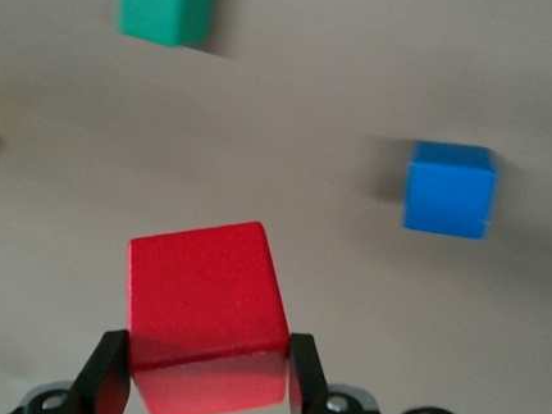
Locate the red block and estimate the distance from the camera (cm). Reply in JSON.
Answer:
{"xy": [206, 313], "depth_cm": 15.7}

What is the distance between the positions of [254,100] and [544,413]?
343 millimetres

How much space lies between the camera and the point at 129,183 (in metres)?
0.459

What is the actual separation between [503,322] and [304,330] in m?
0.166

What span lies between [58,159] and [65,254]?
0.110 m

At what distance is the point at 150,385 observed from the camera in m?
0.150

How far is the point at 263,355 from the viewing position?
0.492 feet

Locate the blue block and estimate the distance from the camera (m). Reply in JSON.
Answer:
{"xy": [450, 190], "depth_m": 0.321}

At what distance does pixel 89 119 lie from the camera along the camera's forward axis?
1.456 feet

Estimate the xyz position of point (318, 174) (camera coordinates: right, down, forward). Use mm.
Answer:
(33, -26, 396)

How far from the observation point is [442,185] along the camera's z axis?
321mm

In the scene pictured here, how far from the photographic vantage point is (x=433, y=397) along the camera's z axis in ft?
1.471

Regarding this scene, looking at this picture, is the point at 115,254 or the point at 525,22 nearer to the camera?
the point at 525,22

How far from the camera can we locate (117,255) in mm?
501

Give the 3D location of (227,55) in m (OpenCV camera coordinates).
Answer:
(-0.038, -0.118, 0.378)

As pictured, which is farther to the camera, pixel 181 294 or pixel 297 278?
pixel 297 278

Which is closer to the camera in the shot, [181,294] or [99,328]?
[181,294]

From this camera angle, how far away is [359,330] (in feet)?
1.456

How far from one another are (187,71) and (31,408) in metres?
0.322
